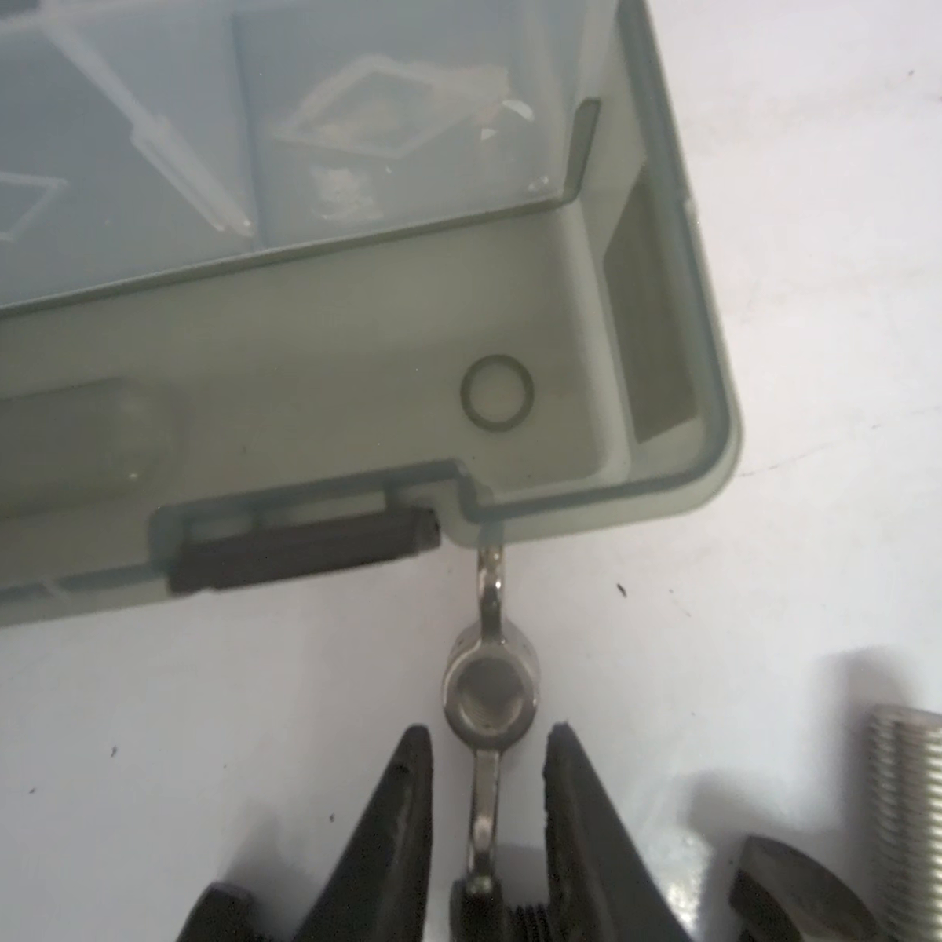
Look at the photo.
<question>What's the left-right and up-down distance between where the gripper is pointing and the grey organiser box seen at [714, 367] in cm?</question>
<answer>2.8 right, 6.8 up</answer>
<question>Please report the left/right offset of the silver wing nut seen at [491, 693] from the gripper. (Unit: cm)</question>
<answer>0.1 right</answer>
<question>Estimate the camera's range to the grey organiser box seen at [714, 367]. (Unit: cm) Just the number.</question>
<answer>6.5</answer>
